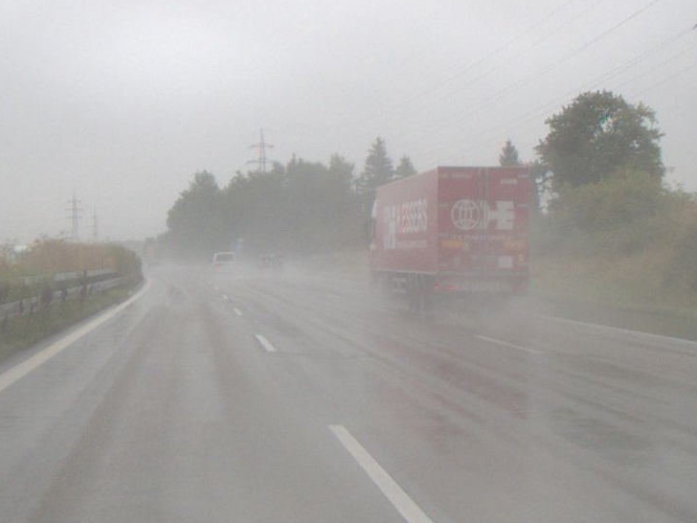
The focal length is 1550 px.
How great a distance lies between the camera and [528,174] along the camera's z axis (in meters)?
43.2

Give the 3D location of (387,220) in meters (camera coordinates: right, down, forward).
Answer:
(1.06, -1.07, 42.98)

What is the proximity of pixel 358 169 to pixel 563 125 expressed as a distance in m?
5.70

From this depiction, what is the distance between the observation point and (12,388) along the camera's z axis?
18.7 metres

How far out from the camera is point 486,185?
43039 millimetres

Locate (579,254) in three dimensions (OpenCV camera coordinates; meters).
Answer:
(6.33, -0.18, 43.10)

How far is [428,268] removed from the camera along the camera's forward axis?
4310cm

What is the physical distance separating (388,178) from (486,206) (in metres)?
2.81

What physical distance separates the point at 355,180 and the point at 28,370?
72.3 feet

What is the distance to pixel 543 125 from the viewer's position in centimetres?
4293

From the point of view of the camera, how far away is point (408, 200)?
4294 centimetres

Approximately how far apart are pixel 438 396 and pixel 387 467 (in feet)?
103

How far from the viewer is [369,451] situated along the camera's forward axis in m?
12.7

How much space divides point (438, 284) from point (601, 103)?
6440 mm

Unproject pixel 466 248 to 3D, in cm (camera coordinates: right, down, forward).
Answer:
(322, -33, 4299)

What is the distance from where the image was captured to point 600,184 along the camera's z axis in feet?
141

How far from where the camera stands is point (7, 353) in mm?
24025
